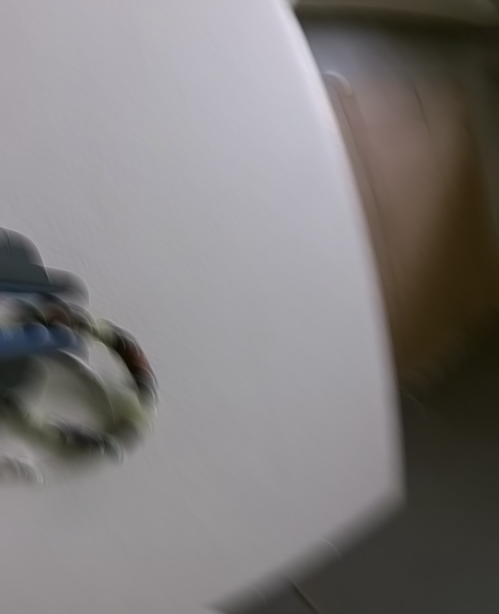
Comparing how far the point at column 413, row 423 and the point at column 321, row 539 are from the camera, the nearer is the point at column 321, row 539.
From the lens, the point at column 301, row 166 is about 17.3 centimetres away.
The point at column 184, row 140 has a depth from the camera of 14.6 centimetres.
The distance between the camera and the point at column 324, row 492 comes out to 20.9 centimetres.
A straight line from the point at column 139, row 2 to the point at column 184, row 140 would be 6.6 centimetres long.
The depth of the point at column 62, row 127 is 12.4 centimetres.
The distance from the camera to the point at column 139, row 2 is 12.7 centimetres.
